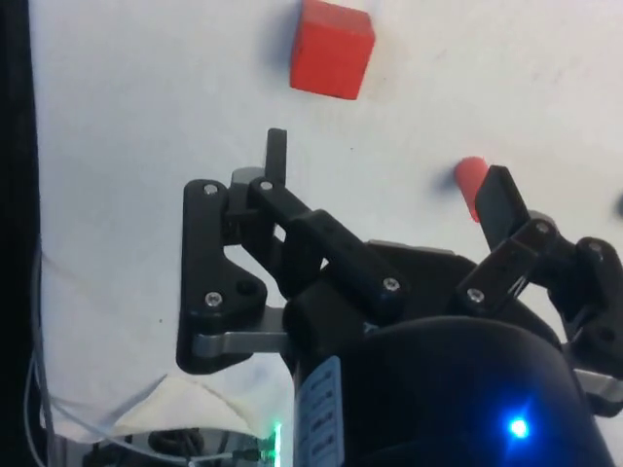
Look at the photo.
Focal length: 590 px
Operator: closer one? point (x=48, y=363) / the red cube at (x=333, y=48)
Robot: the red cube at (x=333, y=48)
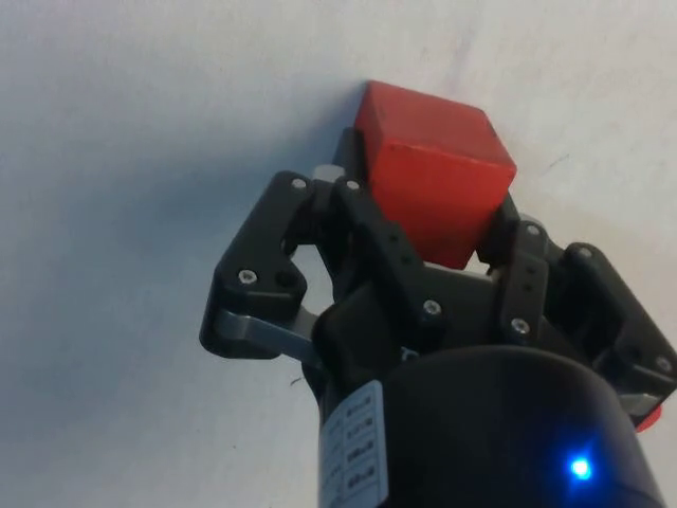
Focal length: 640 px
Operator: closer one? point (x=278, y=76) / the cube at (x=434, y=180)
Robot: the cube at (x=434, y=180)
